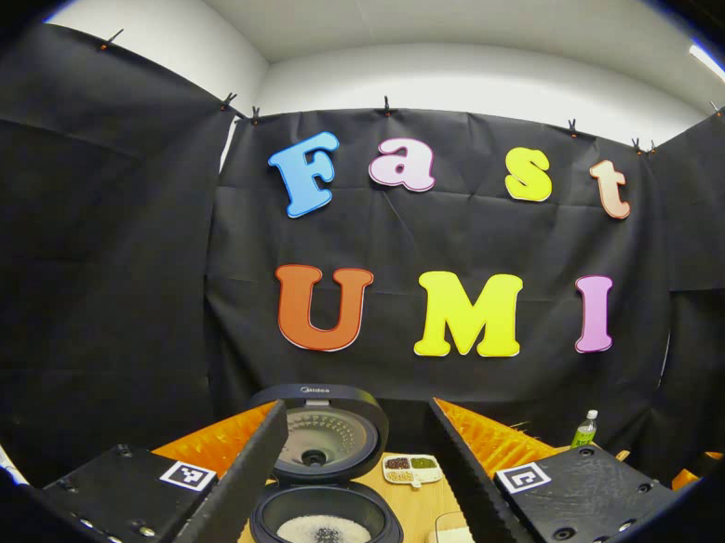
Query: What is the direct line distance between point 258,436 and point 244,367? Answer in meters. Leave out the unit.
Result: 0.87
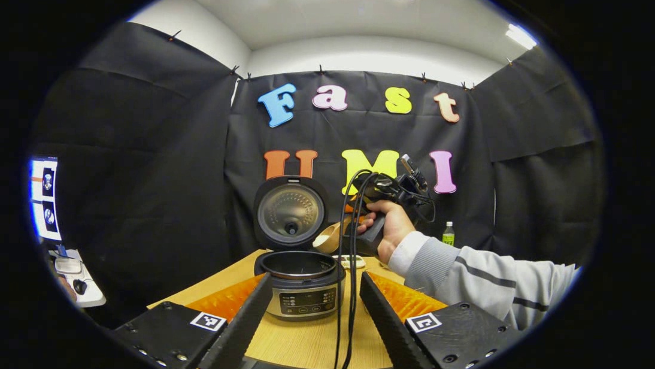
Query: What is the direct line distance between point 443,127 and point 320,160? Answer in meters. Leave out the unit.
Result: 0.82
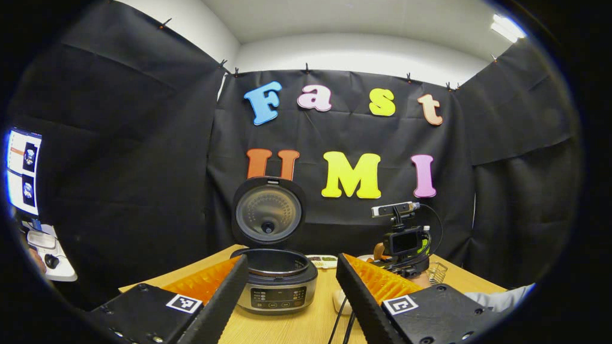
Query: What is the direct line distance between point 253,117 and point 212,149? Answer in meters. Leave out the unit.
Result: 0.33
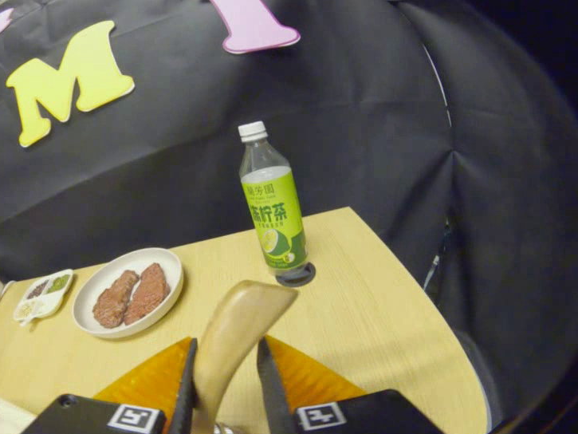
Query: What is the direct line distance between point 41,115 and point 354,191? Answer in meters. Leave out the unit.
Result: 0.81
